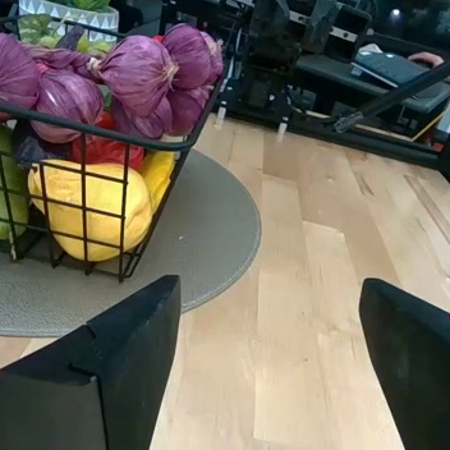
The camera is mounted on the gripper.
Q: How far do I need to slide sideways to line up with the basket at <31, 246>? Measure in millimeters. Roughly is fine.
A: 174 mm left.
Q: am i left of the yellow fruit at <62, 180>
A: No.
Q: tcp to the yellow fruit at <62, 180> along the approach axis, how far
Measure in millimeters. Roughly is fine.
A: ~177 mm.
Q: how far do I still have to push forward to be even with the basket at <31, 246>
Measure in millimeters. Roughly is fine.
A: ~207 mm.
